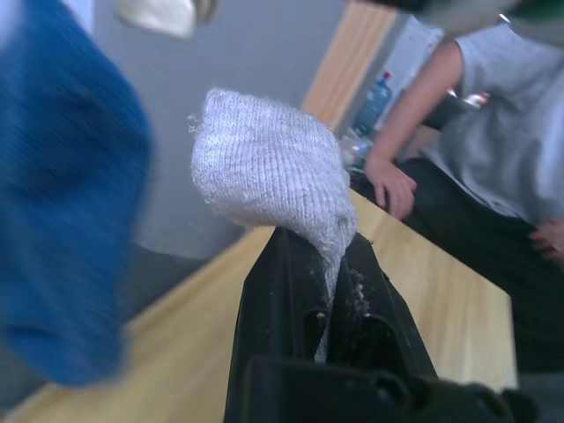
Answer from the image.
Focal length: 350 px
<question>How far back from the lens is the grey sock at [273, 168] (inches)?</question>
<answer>3 inches</answer>
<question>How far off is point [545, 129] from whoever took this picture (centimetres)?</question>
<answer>70 centimetres</answer>
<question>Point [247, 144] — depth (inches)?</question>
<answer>3 inches</answer>
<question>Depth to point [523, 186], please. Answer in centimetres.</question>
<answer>76 centimetres</answer>
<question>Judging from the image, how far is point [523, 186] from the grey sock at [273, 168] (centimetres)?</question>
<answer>87 centimetres</answer>
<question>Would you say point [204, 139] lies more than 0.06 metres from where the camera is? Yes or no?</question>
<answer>Yes</answer>
